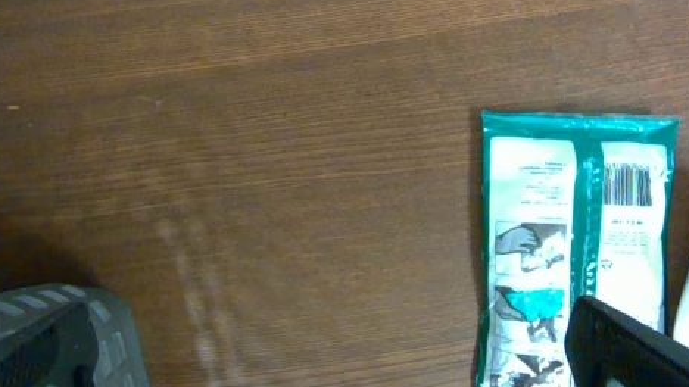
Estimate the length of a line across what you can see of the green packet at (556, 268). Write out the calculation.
Actual size ≈ 12.7 cm
Edge pixels: (484, 266), (663, 272)
Size in pixels = √((663 − 484)² + (272 − 266)²) = 179 px
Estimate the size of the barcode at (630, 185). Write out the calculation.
Actual size ≈ 3.2 cm
Edge pixels: (605, 185), (649, 185)
Size in pixels = 649 − 605 = 44 px
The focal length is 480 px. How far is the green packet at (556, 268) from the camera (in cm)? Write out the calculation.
Distance from the camera = focal length × actual size / size in pixels = 480 × 12.7 / 179 = 34.1 cm
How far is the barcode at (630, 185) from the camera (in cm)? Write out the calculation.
Distance from the camera = focal length × actual size / size in pixels = 480 × 3.2 / 44 = 34.9 cm
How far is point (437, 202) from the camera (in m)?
0.370
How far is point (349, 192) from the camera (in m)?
0.375
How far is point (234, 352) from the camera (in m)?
0.376
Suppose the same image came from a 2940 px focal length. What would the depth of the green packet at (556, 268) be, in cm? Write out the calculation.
Distance from the camera = focal length × actual size / size in pixels = 2940 × 12.7 / 179 = 208.6 cm
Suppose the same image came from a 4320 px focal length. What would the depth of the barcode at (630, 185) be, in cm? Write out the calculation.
Distance from the camera = focal length × actual size / size in pixels = 4320 × 3.2 / 44 = 314.2 cm
